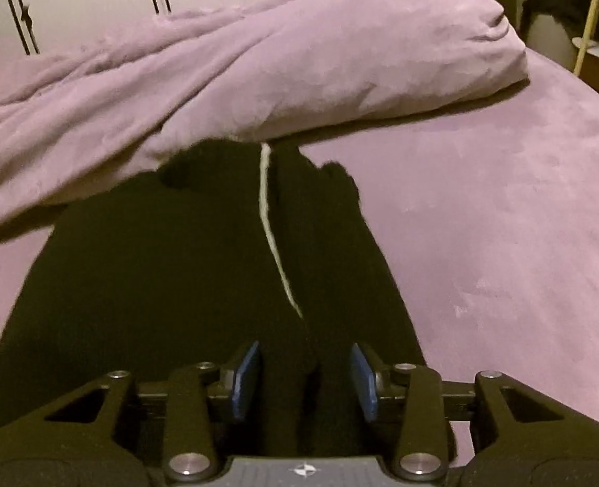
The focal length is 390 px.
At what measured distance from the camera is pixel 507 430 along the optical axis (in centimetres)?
6.1

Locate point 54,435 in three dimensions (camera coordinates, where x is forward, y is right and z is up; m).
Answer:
(0.056, -0.046, -0.035)

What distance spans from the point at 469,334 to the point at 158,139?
0.402 m

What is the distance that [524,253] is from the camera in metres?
0.261

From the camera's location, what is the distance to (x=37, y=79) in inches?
26.61

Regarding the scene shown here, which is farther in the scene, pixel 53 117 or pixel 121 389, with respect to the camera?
pixel 53 117

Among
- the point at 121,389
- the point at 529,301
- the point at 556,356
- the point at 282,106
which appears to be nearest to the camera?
the point at 121,389

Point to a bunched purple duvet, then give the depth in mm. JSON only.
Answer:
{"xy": [221, 60], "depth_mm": 481}

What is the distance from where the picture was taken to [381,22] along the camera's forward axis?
0.429m

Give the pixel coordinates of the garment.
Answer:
[174,280]

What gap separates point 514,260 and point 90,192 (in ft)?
1.611

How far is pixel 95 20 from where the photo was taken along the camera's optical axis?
1602 mm

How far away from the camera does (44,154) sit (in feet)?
1.464

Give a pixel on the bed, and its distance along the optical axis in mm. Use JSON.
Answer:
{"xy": [536, 270], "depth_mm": 247}

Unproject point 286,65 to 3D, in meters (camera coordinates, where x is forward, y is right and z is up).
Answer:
(0.432, -0.016, 0.211)

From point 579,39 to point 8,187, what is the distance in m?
2.083

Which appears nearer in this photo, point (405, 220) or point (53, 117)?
point (405, 220)

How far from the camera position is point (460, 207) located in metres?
0.315

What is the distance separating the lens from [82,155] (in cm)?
44.5

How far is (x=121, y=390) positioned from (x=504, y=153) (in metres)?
0.402
